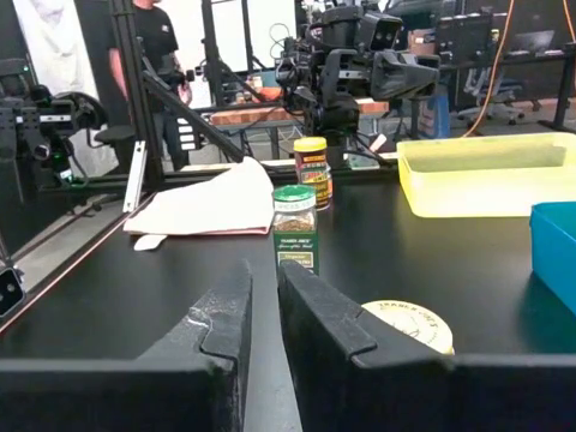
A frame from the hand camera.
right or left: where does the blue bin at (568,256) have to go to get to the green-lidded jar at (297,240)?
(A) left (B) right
A
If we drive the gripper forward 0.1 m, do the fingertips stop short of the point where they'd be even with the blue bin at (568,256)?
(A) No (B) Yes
B
